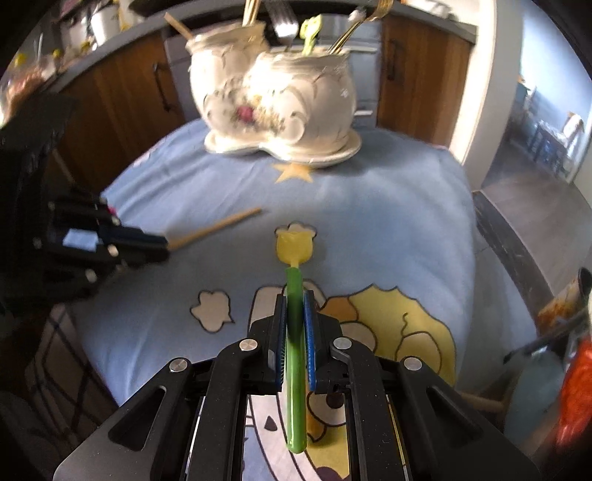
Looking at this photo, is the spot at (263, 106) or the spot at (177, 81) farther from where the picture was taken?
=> The spot at (177, 81)
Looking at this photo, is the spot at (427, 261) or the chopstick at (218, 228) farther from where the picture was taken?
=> The chopstick at (218, 228)
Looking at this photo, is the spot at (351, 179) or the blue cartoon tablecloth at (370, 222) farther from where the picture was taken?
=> The spot at (351, 179)
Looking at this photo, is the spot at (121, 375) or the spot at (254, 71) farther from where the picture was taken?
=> The spot at (254, 71)
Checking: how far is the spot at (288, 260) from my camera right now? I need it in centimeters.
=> 15.6 centimeters
